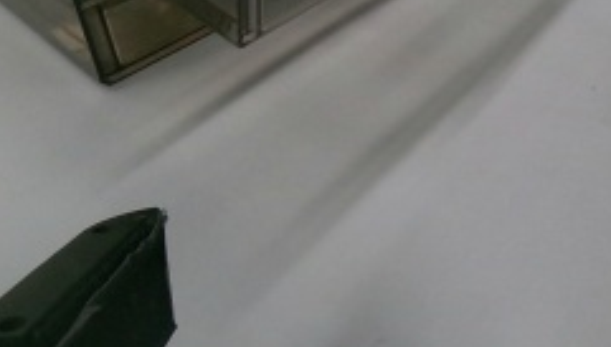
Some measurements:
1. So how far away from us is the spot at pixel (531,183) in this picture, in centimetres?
20.4 cm
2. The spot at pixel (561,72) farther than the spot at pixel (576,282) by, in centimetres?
6.8 cm
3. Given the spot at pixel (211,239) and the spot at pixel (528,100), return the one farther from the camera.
The spot at pixel (528,100)
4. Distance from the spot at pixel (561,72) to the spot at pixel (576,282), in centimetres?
11.1 cm
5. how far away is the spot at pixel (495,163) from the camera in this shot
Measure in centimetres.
21.0 cm
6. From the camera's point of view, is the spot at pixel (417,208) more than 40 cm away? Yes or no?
No
